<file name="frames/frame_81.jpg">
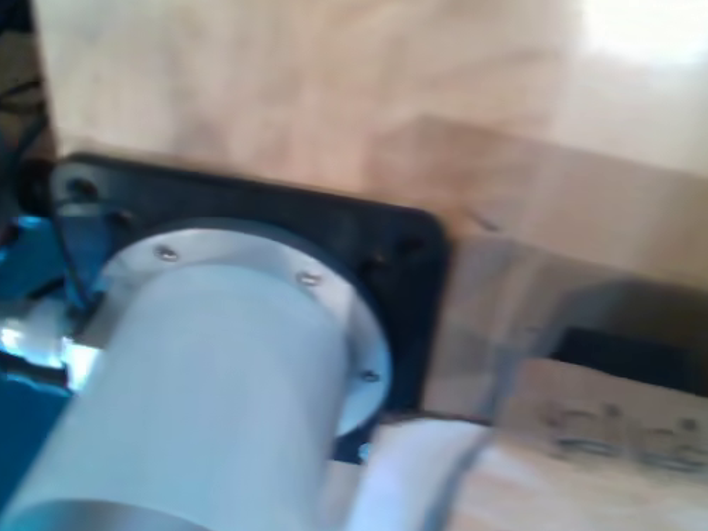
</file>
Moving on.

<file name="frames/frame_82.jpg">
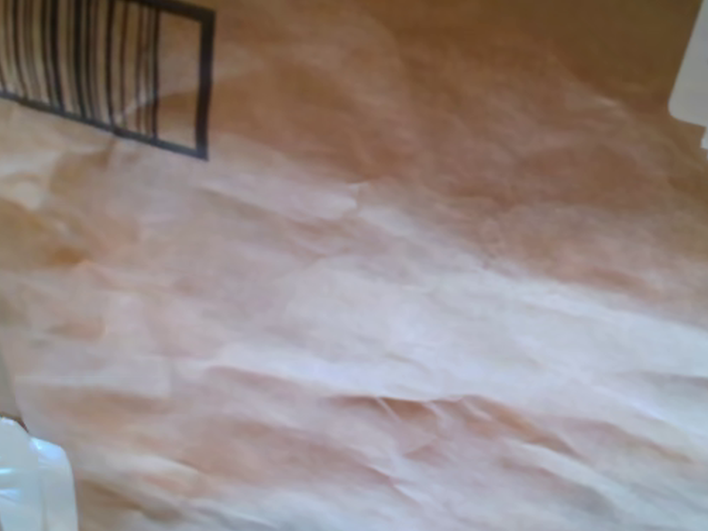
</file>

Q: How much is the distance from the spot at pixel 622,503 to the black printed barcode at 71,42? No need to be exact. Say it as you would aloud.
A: eight inches
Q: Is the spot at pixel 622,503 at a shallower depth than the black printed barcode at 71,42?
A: nope
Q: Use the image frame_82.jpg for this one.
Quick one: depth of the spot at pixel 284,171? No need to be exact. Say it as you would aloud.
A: eight inches
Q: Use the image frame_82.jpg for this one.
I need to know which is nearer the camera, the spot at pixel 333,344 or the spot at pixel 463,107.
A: the spot at pixel 463,107
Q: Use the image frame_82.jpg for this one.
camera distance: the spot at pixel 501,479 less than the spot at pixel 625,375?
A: nope
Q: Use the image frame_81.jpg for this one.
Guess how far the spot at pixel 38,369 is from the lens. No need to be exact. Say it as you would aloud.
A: thirteen inches
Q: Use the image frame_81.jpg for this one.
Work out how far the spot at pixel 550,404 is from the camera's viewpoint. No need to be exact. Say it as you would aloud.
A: nine inches
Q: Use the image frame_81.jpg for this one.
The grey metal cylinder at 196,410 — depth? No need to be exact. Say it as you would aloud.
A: ten inches
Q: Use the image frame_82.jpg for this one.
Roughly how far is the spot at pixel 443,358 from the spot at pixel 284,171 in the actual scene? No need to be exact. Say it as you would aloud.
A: three inches
